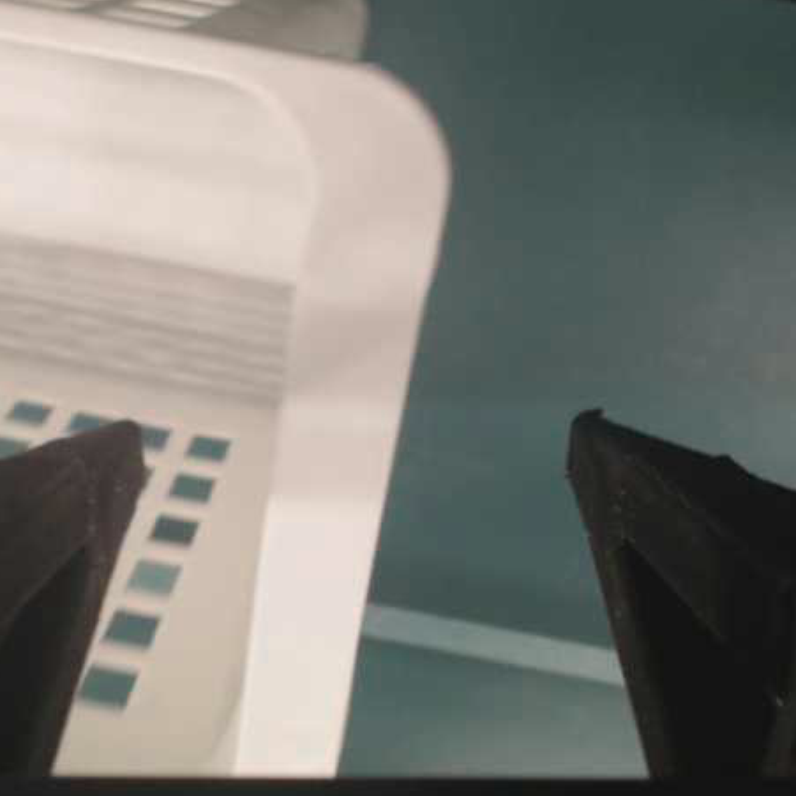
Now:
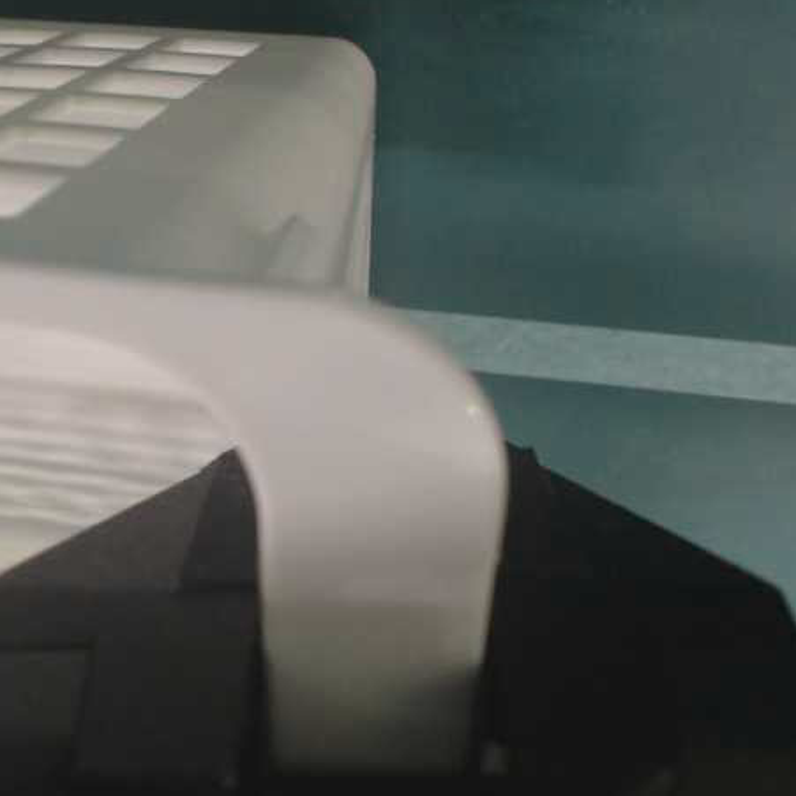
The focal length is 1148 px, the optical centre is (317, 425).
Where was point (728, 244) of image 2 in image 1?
[501, 576]
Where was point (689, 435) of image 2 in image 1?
[480, 677]
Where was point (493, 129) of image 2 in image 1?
hidden
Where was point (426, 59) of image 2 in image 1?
hidden
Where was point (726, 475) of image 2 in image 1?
[503, 702]
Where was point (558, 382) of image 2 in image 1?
[400, 641]
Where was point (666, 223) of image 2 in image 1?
[465, 562]
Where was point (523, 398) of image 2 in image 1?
[378, 649]
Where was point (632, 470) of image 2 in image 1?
[446, 695]
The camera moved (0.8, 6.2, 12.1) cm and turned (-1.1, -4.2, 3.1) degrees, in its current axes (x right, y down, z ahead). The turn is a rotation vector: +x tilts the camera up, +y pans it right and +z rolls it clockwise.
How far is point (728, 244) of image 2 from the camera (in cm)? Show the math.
Same point in image 1: (501, 576)
Lens distortion: small
Without the rotation = (501, 576) rotated by (1.1, 4.2, -3.1) degrees = (595, 543)
Parallax in y = 543 − 244 = 299 px
Pixels from centre = 543 − 425 = 118 px
Depth = (focal length × move down − pixels from centre × move ahead) ÷ parallax = (1148 × 6.2 − 118 × 12.1) ÷ 299 = (7117.6 − 1427.8) ÷ 299 = 5689.8 ÷ 299 = 19.0 cm
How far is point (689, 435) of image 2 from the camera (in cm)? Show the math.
Same point in image 1: (480, 677)
Lens distortion: small
Without the rotation = (480, 677) rotated by (1.1, 4.2, -3.1) degrees = (579, 646)
Parallax in y = 646 − 435 = 211 px
Pixels from centre = 646 − 425 = 221 px
Depth = (focal length × move down − pixels from centre × move ahead) ÷ parallax = (1148 × 6.2 − 221 × 12.1) ÷ 211 = (7117.6 − 2674.1) ÷ 211 = 4443.5 ÷ 211 = 21.1 cm
